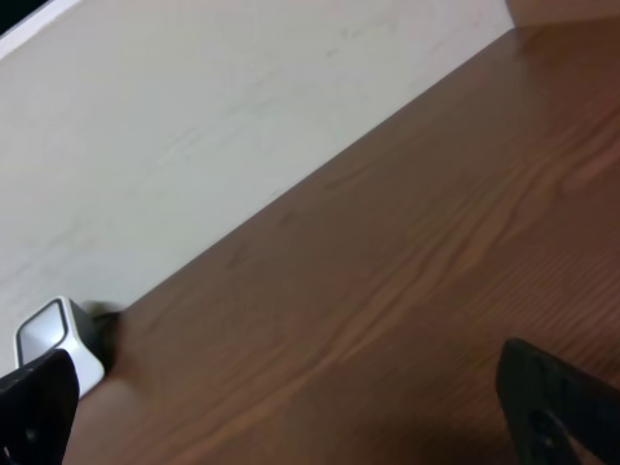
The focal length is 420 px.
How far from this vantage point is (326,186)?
571 millimetres

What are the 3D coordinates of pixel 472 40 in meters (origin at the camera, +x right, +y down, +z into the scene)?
(0.241, -0.288, 0.642)

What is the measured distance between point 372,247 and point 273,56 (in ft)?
1.026

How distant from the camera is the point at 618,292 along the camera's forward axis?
25.8 cm

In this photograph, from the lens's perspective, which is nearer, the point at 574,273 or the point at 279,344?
the point at 574,273

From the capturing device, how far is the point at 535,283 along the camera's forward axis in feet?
0.956

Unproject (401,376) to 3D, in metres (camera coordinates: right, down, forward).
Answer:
(0.061, 0.098, 0.289)

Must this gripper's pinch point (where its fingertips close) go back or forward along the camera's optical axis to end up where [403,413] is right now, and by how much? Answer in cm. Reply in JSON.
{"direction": "forward", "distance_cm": 17.3}

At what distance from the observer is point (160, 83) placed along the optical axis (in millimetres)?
530

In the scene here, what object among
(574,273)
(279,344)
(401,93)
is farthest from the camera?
(401,93)

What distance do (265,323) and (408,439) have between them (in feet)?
0.633

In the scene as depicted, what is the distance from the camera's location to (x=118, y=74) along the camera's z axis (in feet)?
1.679

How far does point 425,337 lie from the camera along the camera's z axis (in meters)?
0.304

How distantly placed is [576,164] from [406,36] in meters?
0.347

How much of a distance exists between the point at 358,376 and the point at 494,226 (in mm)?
164

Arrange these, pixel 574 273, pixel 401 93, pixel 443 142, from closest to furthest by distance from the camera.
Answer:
pixel 574 273
pixel 443 142
pixel 401 93

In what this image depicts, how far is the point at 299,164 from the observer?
626 mm

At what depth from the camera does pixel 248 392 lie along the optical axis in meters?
0.352

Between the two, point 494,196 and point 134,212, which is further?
point 134,212

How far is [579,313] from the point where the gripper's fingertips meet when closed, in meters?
0.236

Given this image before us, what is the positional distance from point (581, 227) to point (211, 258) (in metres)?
0.438

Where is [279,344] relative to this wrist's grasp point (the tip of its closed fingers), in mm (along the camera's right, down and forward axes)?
(-21, 66, 283)

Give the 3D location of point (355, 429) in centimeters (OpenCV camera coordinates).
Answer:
(2.9, 12.8, 27.6)

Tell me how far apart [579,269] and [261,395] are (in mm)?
247

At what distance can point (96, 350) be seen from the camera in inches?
19.98

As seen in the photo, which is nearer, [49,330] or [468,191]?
[468,191]

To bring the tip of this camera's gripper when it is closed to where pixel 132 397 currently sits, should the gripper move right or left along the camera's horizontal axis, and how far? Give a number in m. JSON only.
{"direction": "left", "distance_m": 0.182}
